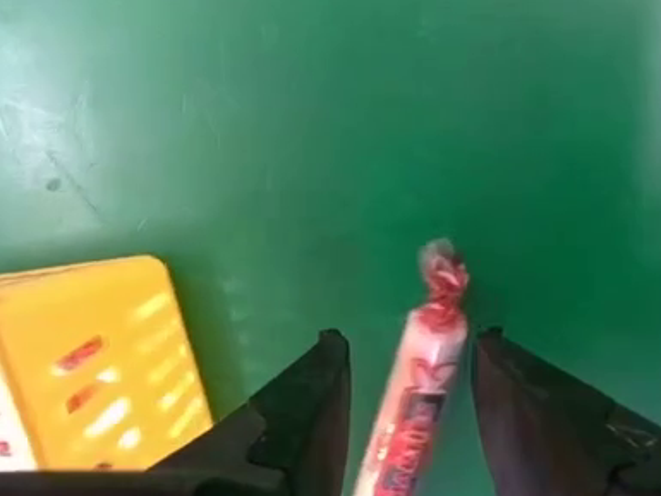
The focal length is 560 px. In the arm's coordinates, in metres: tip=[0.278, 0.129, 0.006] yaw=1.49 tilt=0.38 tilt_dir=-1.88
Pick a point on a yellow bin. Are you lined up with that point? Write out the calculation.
Yellow bin: pixel (91, 306)
Going straight down, the gripper lands at: (416, 351)
Error right in the picture: about -0.056 m
Error up in the picture: about 0.011 m
Picture right, in the arm's axes = (cos(yaw), sin(yaw)) = (cos(1.49), sin(1.49)) = (0.081, 0.997)
Picture up, in the arm's axes = (-sin(yaw), cos(yaw)) = (-0.997, 0.081)
Move = error right * picture right + error up * picture up = -0.056 * (0.081, 0.997) + 0.011 * (-0.997, 0.081) = (-0.016, -0.055) m
New position = tip + move = (0.278, 0.129) + (-0.016, -0.055) = (0.262, 0.074) m
Distance to move = sqrt((-0.016)^2 + (-0.055)^2) = 0.057 m
Lined up (within 0.02 m)? 0.057 >= 0.02, so no
